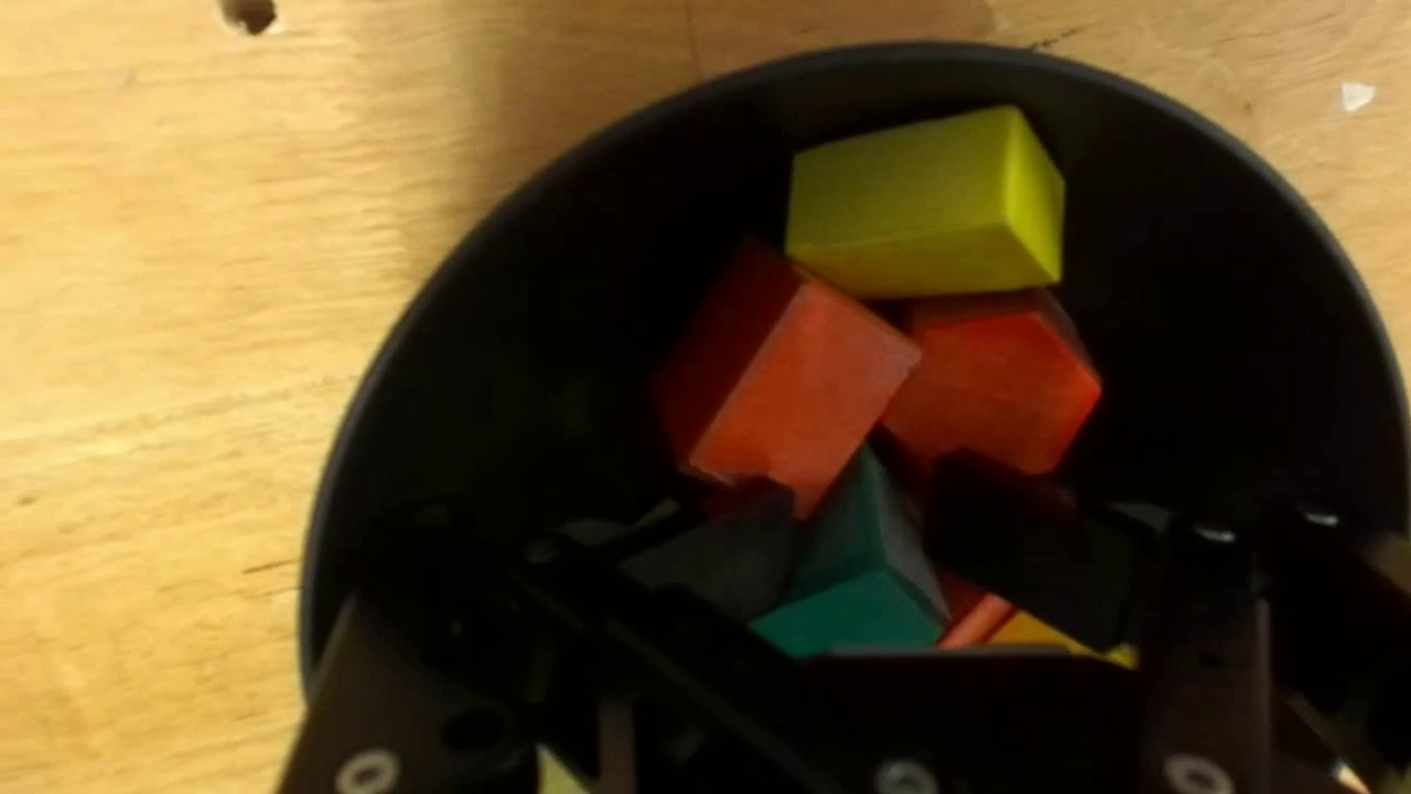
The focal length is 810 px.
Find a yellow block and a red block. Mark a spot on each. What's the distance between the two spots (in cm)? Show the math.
Yellow block: at (923, 200), depth: about 11.9 cm
Red block: at (781, 376), depth: about 13.9 cm
Offset across the image: about 3.2 cm
Depth offset = 13.9 - 11.9 = 2.0 cm
Straight-line distance = sqrt(offset across the image^2 + depth offset^2) = sqrt(3.2^2 + 2.0^2) = 3.8 cm
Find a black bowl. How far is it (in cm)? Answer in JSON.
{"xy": [1251, 411], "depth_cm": 13.5}
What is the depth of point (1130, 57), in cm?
16.8
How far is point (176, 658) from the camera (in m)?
0.18
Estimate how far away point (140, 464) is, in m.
0.17
